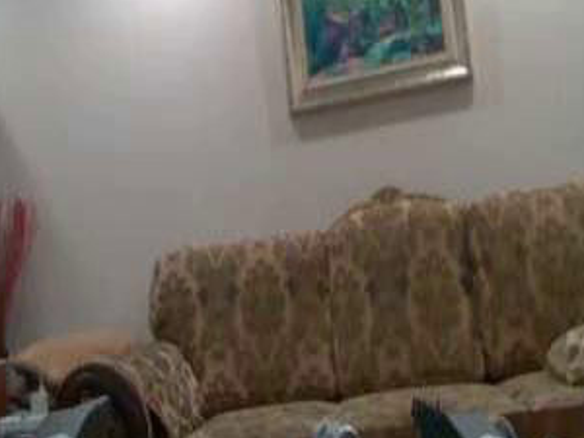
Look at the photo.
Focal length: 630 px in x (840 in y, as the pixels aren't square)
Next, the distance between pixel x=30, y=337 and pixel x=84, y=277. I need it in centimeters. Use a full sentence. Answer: Pixel x=84, y=277 lies at a distance from pixel x=30, y=337 of about 35.4 centimeters.
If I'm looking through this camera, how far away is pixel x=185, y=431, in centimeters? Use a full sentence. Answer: From where the picture was taken, pixel x=185, y=431 is about 211.9 centimeters away.
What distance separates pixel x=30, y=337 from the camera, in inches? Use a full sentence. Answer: Seen from the camera, pixel x=30, y=337 lies at a depth of 116.0 inches.
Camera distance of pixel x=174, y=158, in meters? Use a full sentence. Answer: Pixel x=174, y=158 appears at a camera distance of 2.932 meters.
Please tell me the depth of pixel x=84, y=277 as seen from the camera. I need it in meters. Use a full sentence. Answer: The z-distance from the camera to pixel x=84, y=277 is 2.938 meters.
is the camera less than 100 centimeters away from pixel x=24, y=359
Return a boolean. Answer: False
